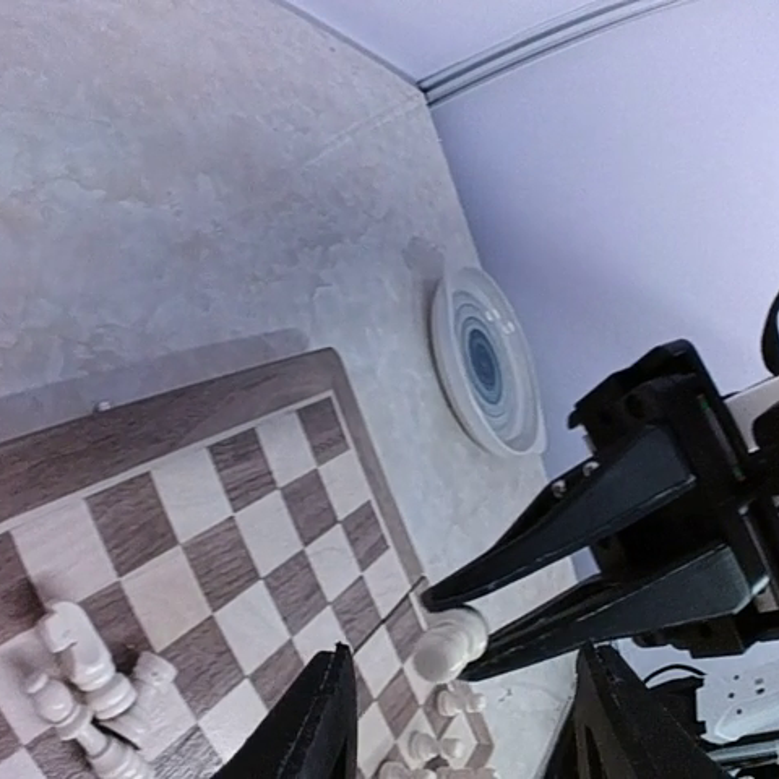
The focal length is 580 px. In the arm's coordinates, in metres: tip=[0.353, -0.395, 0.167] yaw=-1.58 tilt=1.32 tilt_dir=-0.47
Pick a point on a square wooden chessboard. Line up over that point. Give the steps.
Square wooden chessboard: at (216, 518)
Spot straight below the gripper: (111, 664)
Offset right in the picture ≈ 0.035 m
Offset up in the picture ≈ 0.067 m
Picture right, in the arm's axes = (cos(yaw), sin(yaw)) = (cos(-1.58), sin(-1.58)) = (-0.009, -1.000)
Picture up, in the arm's axes = (-sin(yaw), cos(yaw)) = (1.000, -0.009)
Move = offset right * picture right + offset up * picture up = 0.035 * (-0.009, -1.000) + 0.067 * (1.000, -0.009) = (0.067, -0.036) m
Target = tip + move = (0.353, -0.395) + (0.067, -0.036) = (0.420, -0.431) m
Distance to move = sqrt(0.067^2 + (-0.036)^2) = 0.076 m
Already lined up (within 0.02 m)? 0.076 >= 0.02, so no
